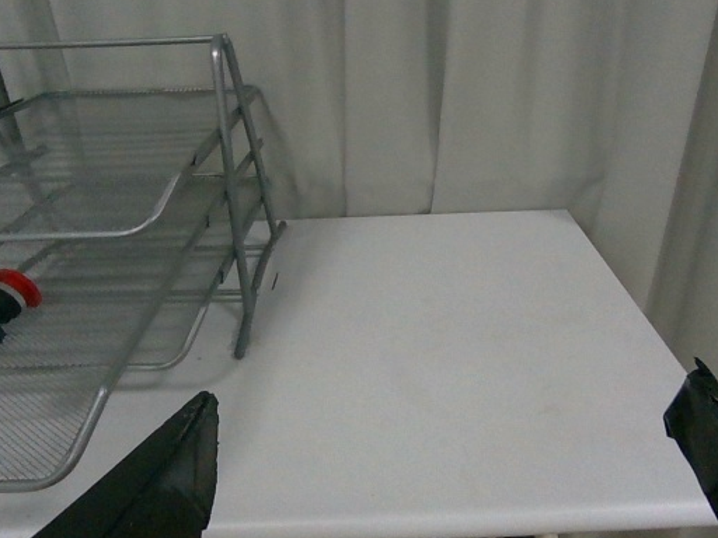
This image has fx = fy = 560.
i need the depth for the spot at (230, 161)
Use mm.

509 millimeters.

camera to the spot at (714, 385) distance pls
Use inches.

3.5 inches.

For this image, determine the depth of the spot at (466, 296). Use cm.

59.6 centimeters.

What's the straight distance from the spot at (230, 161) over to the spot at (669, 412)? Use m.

0.459 meters.

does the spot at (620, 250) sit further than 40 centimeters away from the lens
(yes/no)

Yes.

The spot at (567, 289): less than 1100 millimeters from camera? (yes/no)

Yes.

